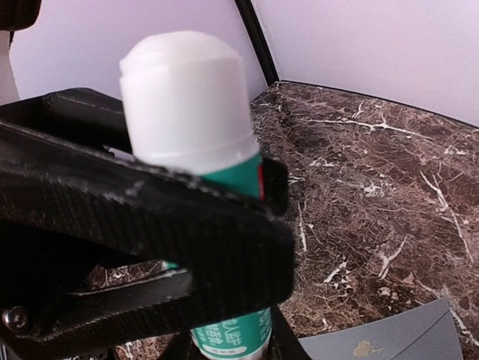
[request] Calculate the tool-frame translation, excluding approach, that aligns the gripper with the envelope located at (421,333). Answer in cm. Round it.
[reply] 21 cm right; 15 cm down
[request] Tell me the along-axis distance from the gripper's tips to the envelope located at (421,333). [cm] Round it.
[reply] 4 cm
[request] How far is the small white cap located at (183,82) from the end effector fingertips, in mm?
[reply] 89 mm
